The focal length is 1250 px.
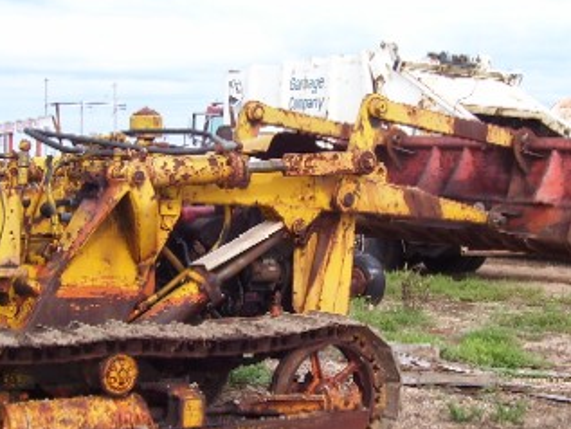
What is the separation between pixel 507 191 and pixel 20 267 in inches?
165

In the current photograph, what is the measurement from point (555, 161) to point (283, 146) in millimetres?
2071

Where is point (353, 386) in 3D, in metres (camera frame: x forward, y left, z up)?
(7.52, -0.41, -1.03)

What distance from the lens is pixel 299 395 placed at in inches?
284

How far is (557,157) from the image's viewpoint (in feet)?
30.1

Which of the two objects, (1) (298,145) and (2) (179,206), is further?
(1) (298,145)

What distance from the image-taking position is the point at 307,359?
741 cm

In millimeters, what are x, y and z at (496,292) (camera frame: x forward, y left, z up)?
(16533, -2758, -1028)

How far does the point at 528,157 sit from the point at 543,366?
252cm

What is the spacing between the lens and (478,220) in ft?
28.7

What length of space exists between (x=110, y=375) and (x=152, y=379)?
20.6 inches

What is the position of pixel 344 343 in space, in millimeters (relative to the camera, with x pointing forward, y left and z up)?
(7383, -349, -759)

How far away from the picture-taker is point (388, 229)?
42.7 ft

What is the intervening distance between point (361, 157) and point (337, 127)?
1.70 feet

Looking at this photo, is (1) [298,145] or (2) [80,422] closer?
(2) [80,422]

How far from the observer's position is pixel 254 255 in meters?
7.57

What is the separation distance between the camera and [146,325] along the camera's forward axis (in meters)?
6.73

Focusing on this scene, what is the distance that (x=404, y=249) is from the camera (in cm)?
1867

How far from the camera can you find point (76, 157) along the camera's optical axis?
7.29 metres

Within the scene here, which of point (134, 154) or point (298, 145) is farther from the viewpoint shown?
point (298, 145)

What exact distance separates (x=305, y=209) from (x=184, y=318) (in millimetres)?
1106

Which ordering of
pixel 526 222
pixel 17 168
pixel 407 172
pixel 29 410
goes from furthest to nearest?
pixel 407 172
pixel 526 222
pixel 17 168
pixel 29 410

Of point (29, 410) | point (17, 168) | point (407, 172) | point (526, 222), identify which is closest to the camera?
point (29, 410)
